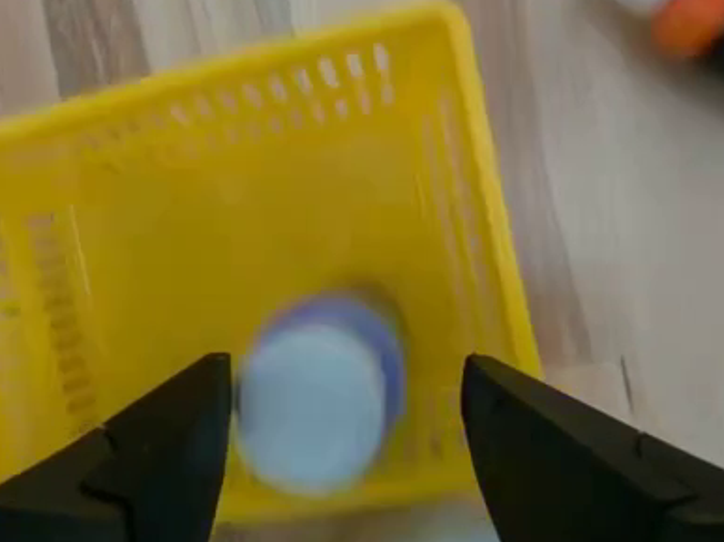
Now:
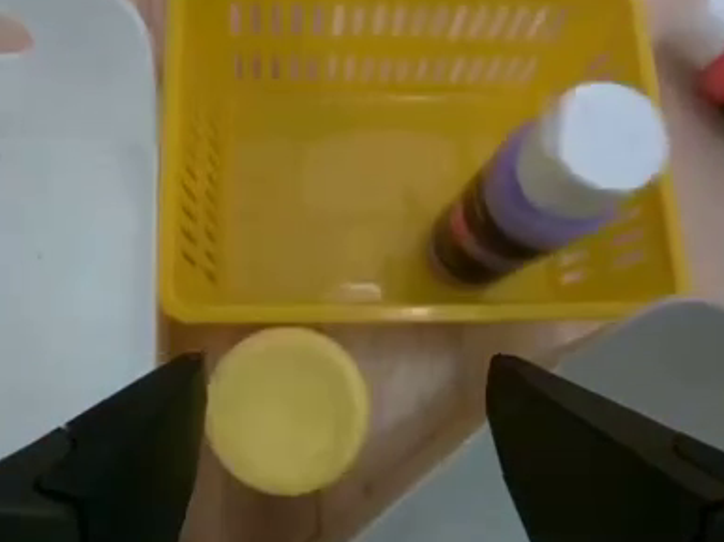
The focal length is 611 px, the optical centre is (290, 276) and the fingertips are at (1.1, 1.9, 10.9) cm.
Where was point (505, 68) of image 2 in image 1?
[371, 99]
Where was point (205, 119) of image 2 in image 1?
[20, 267]
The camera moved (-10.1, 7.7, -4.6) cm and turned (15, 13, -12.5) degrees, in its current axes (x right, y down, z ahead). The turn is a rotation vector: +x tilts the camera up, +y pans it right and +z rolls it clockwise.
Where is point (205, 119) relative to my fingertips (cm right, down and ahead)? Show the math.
Match in image 1: (20, 267)
Lens distortion: small
Corrected for the turn = (20, 267) rotated by (-15, -13, 12.5) degrees = (-184, 354)
Parallax in x = -184 − 205 = -389 px
Pixels from centre = -184 − 290 = -474 px
Depth = (focal length × move right − pixels from centre × move ahead) / parallax = (611 × (-10.1) − (-474) × (-4.6)) / (-389) = (-6171.1 − 2180.4) / (-389) = -8351.5 / (-389) = 21.5 cm
Right of the camera = (x − centre x) × depth / focal length = (205 − 290) × 21.5 / 611 = -3.0 cm
Down from the camera = (y − centre y) × depth / focal length = (119 − 276) × 21.5 / 611 = -5.5 cm
Offset = (right, down, depth) − fingertips = (-3.0, -5.5, 21.5) − (1.1, 1.9, 10.9) = (-4.1, -7.4, 10.6) cm
Between the fingers? no
